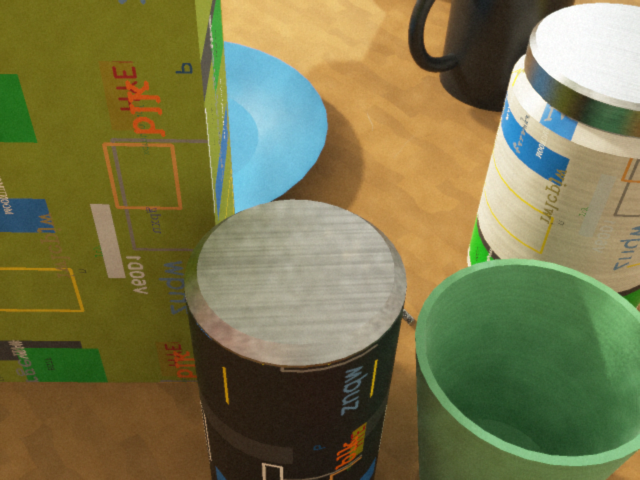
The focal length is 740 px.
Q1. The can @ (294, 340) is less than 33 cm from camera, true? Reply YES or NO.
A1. YES

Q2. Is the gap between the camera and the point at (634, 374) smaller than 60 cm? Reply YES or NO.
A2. YES

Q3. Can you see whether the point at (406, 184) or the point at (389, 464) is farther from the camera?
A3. the point at (406, 184)

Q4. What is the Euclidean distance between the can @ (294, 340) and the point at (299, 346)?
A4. 0.2 cm

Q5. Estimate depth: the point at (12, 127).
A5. 23.2 cm

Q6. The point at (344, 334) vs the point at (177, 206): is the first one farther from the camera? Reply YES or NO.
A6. NO

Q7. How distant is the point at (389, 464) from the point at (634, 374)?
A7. 10.6 cm

